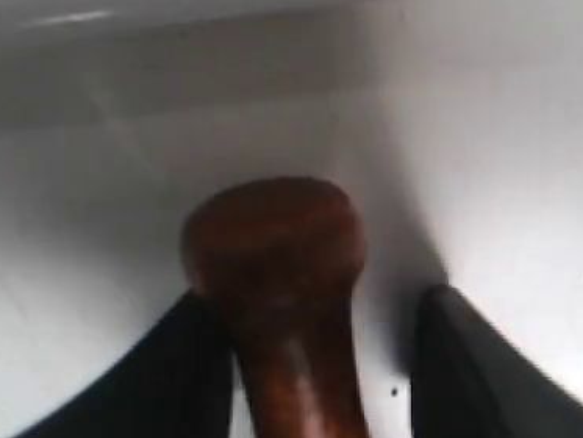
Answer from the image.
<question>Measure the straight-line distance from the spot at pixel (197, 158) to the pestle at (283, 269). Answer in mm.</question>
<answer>21mm</answer>
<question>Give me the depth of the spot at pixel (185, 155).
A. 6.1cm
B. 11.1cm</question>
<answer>B</answer>
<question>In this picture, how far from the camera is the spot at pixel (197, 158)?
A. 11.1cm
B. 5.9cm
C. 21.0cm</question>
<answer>A</answer>
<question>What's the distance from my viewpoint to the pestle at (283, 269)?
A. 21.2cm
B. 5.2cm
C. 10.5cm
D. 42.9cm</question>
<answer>C</answer>
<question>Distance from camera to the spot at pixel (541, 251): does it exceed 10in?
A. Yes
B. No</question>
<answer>B</answer>
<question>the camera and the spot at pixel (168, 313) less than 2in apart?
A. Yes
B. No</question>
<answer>B</answer>
